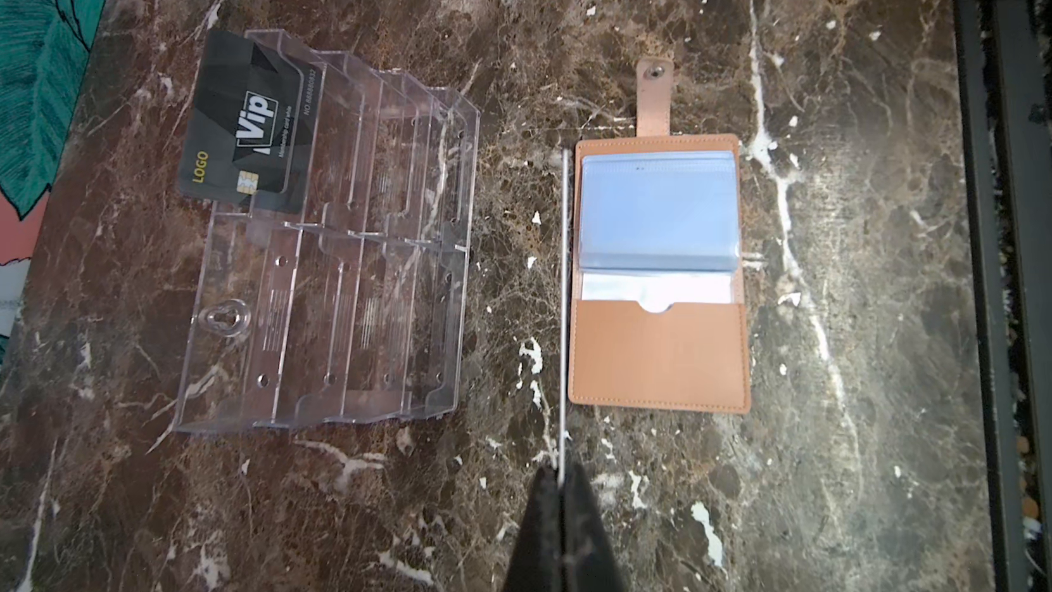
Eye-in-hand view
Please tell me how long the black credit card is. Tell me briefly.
Around 9cm, longest side.

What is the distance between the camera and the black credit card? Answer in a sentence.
I'd estimate 24cm.

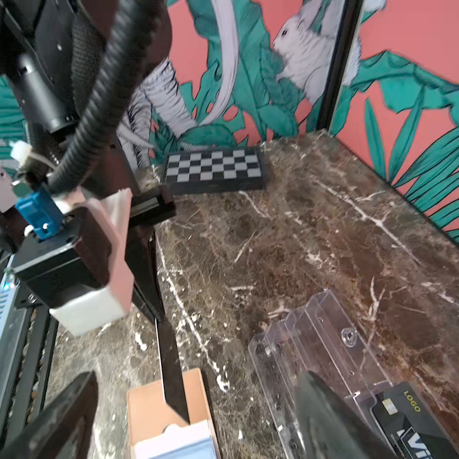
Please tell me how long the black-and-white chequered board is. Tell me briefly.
Around 23cm, longest side.

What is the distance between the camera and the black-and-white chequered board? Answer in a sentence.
I'd estimate 61cm.

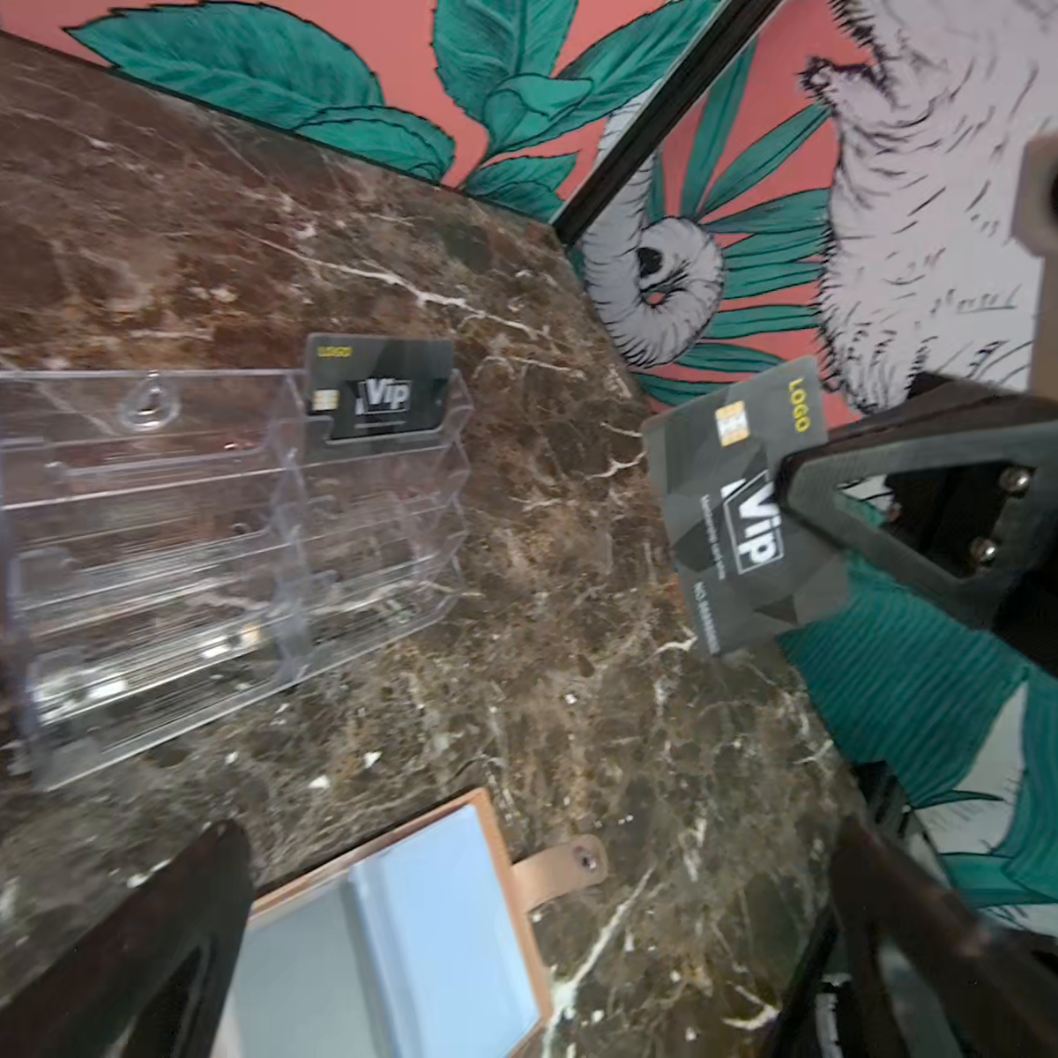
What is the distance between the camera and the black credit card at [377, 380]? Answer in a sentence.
I'd estimate 28cm.

